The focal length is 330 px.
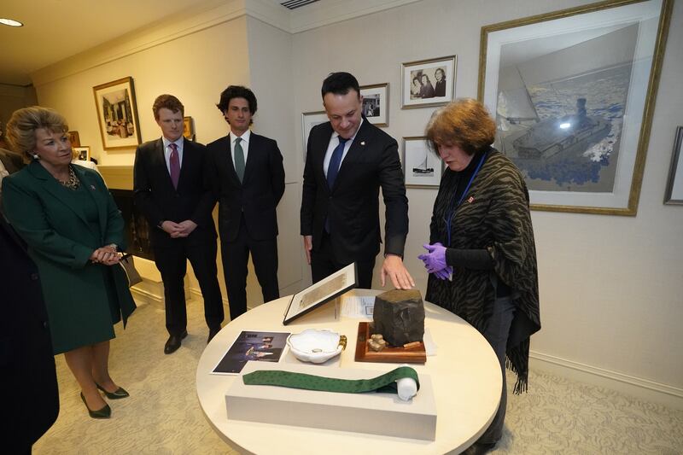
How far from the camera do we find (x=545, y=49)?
6.25 ft

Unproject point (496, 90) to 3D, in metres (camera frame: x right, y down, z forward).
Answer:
(0.97, -0.85, 2.07)

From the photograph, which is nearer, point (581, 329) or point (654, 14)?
point (654, 14)

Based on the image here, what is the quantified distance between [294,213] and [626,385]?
8.54 feet

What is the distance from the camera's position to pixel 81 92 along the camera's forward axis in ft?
12.6

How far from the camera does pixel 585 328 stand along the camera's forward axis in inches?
81.2

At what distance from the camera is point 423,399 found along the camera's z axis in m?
0.78

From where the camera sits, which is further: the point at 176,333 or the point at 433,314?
the point at 176,333

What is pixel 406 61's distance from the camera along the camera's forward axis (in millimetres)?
2348

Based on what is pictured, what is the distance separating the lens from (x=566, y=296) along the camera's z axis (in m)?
2.09

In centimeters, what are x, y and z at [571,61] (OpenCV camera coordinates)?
(129, -93, 185)

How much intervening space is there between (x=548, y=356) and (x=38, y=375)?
2612mm

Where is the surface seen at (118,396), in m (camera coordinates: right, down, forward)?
(-1.36, 1.03, 2.01)

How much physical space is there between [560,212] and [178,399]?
2.58m

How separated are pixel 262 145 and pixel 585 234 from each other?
6.86 ft

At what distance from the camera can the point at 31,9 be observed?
2.59 meters

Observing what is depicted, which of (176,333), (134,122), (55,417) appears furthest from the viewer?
(134,122)

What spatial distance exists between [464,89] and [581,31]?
25.5 inches

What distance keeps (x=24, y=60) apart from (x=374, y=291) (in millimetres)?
4960

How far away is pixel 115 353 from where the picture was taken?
2.51 meters

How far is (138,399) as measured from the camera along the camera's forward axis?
2008 millimetres

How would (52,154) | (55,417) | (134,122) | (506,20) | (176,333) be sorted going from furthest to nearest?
1. (134,122)
2. (176,333)
3. (506,20)
4. (52,154)
5. (55,417)

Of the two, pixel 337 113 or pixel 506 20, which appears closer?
pixel 337 113
